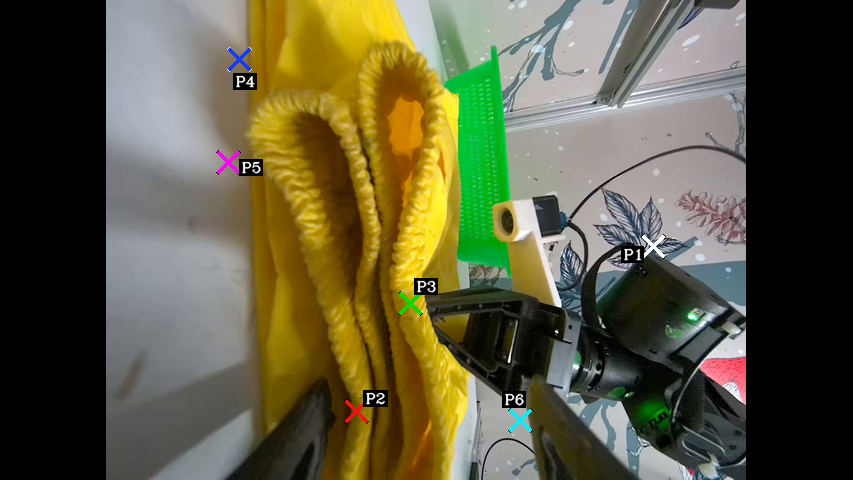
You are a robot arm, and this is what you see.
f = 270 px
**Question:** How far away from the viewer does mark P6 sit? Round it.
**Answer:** Depth: 28 in.

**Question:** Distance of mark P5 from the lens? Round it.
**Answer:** 3 in or so.

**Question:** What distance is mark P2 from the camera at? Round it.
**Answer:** It's about 4 in away.

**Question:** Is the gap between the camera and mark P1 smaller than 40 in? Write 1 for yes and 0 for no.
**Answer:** 1

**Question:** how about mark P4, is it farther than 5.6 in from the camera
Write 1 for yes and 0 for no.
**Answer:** 0

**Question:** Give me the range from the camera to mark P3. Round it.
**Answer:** Somewhere near 3 in.

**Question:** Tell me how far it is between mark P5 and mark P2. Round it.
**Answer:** About 3 in, straight-line.

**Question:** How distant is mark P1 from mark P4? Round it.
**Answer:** That's roughly 34 in.

